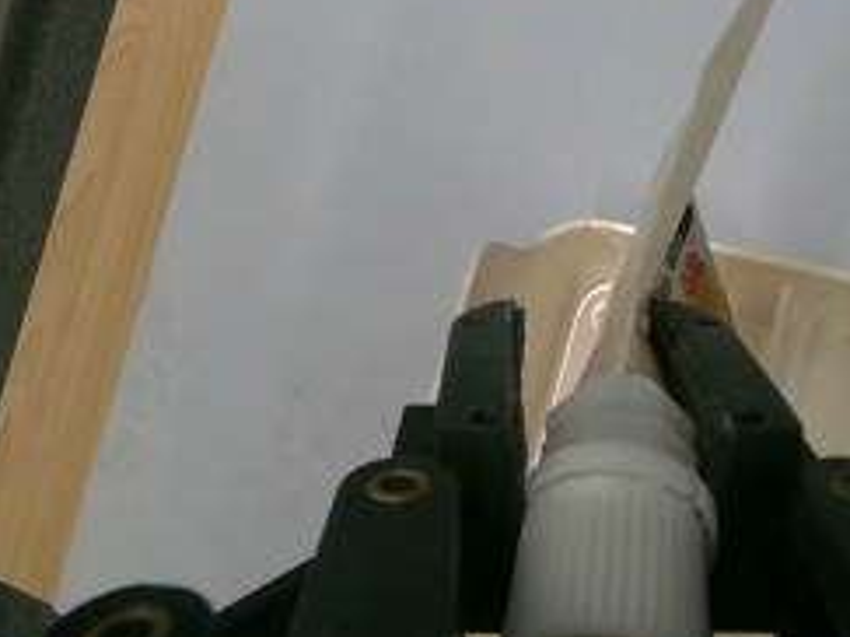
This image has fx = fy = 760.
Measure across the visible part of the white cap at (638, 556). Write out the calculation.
True size ≈ 2.0 cm
Edge pixels: (518, 553), (710, 558)
Apparent size = √((710 − 518)² + (558 − 553)²) = 192 px
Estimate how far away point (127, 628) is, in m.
0.06
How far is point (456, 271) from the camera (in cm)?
31.8
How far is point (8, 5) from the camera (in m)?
1.23
